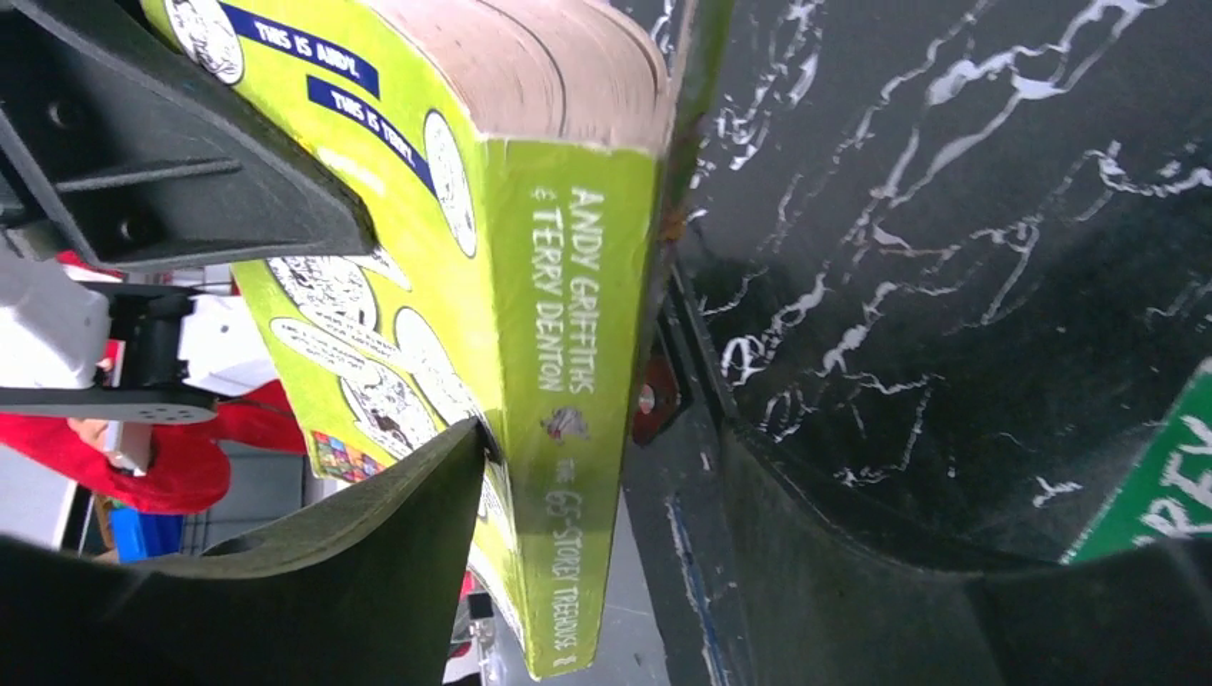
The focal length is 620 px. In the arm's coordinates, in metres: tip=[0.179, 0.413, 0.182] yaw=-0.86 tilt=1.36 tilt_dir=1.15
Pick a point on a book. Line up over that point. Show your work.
Book: at (498, 115)
Where the gripper would land: (995, 439)
Gap right in the picture ≈ 0.065 m (as if seen from straight overhead; perspective puts the point's pixel left of the landing spot)
Gap up in the picture ≈ 0.033 m
Picture right, in the arm's axes = (cos(yaw), sin(yaw)) = (cos(-0.86), sin(-0.86)) = (0.652, -0.758)
Picture up, in the arm's axes = (-sin(yaw), cos(yaw)) = (0.758, 0.652)
Move = gap right * picture right + gap up * picture up = 0.065 * (0.652, -0.758) + 0.033 * (0.758, 0.652) = (0.067, -0.028) m
New position = tip + move = (0.179, 0.413) + (0.067, -0.028) = (0.246, 0.385) m
Length of the move = sqrt(0.067^2 + (-0.028)^2) = 0.073 m
Lined up already (within 0.02 m)? 0.073 >= 0.02, so no
